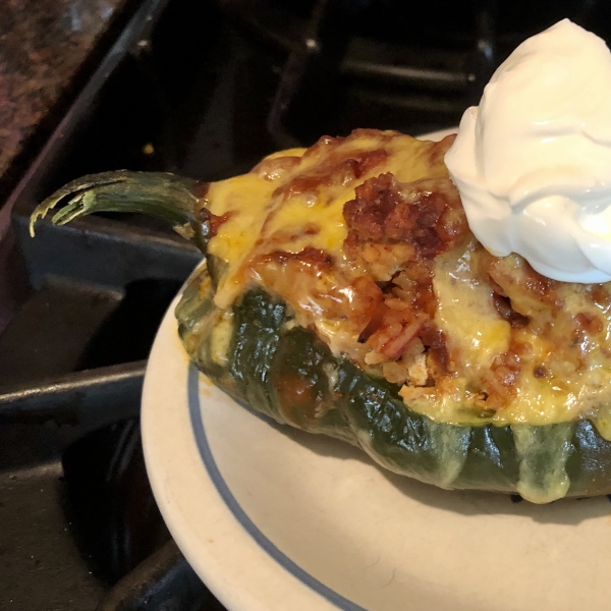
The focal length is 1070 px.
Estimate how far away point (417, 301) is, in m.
0.222
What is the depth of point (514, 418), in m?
0.213
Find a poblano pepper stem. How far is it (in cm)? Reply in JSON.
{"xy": [133, 199], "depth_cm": 25.2}
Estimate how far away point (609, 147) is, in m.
0.193
